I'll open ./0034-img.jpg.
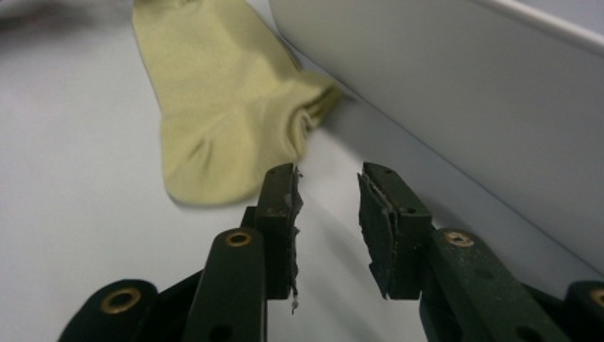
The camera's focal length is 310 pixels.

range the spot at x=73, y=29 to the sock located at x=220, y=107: 148 millimeters
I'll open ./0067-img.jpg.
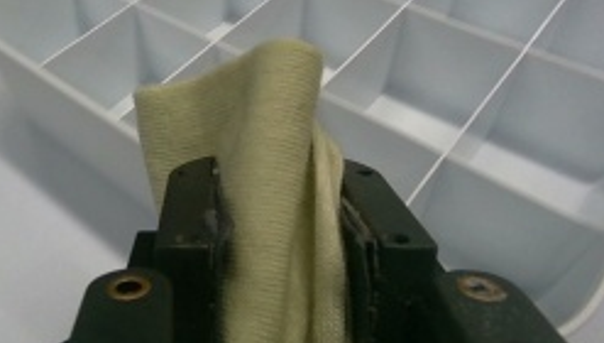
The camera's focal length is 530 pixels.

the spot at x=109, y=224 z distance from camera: 263 millimeters
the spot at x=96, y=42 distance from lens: 276 millimeters
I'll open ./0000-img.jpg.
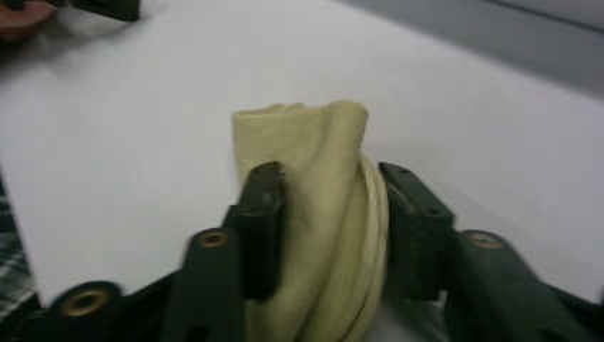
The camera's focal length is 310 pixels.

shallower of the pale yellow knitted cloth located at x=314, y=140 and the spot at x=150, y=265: The pale yellow knitted cloth located at x=314, y=140
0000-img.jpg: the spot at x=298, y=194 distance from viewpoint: 89 millimeters
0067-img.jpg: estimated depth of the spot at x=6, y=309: 233 millimeters
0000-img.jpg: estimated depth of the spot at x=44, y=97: 208 millimeters
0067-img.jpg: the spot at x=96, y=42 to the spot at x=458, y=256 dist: 212 millimeters
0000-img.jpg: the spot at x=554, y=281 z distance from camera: 89 millimeters
